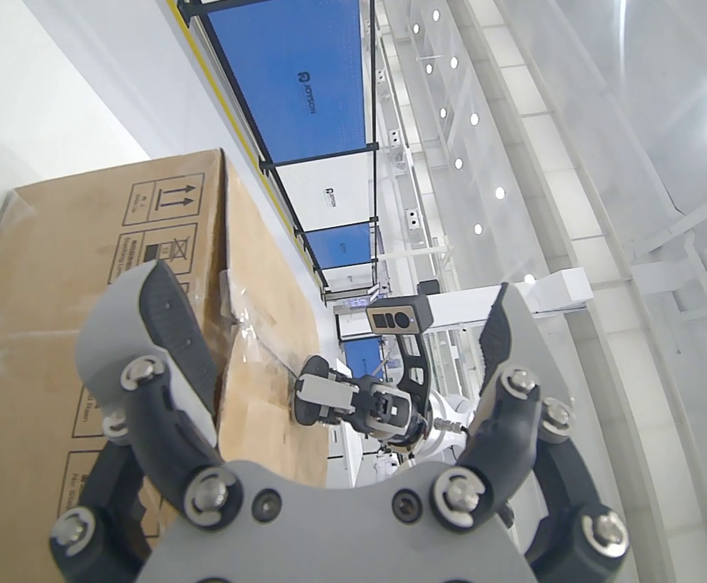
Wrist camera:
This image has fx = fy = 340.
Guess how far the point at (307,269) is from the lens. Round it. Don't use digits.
five hundred forty-seven centimetres

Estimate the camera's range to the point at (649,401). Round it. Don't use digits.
seven hundred three centimetres

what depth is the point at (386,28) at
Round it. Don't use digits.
nine hundred ninety-four centimetres

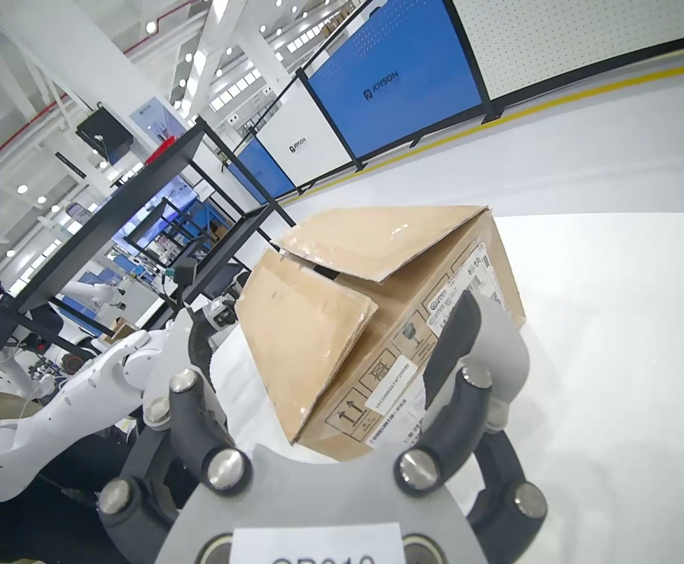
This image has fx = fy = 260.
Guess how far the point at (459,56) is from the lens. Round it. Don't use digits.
one hundred seventy-four centimetres

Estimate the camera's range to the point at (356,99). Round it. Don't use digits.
two hundred forty-two centimetres

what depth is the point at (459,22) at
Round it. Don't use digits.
one hundred fifty-eight centimetres

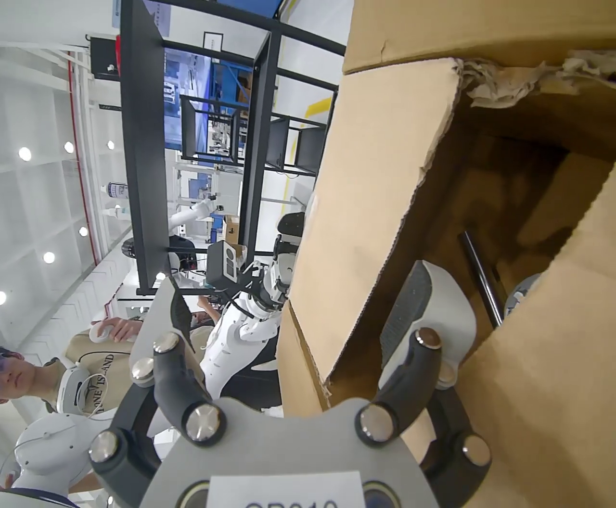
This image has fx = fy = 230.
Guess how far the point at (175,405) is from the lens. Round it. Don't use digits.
six centimetres

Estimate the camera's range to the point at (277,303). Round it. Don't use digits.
thirty-nine centimetres

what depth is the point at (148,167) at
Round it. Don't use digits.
sixty-five centimetres

